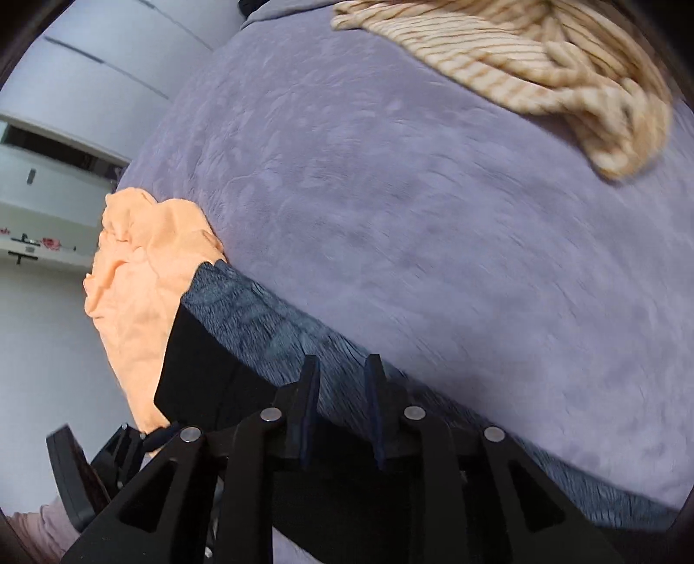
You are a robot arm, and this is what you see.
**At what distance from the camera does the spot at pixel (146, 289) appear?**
281 mm.

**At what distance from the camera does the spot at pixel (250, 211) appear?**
242 mm.

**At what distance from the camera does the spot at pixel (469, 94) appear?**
162 mm.

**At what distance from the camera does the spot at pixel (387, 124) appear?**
193 mm.

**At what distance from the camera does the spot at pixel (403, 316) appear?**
173 mm.

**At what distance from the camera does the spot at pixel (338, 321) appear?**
192 mm.

